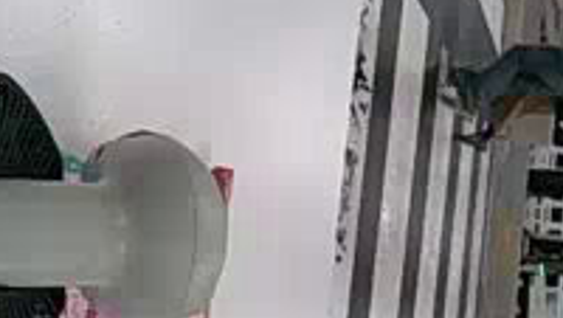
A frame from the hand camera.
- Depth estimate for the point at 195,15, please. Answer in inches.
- 18.2 in
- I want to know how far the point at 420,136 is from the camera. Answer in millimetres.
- 3910 mm
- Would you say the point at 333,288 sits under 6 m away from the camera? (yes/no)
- Yes
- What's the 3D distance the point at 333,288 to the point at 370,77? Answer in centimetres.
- 104.3 cm
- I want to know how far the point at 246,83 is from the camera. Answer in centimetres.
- 52.3 cm
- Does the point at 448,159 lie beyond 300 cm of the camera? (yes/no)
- Yes
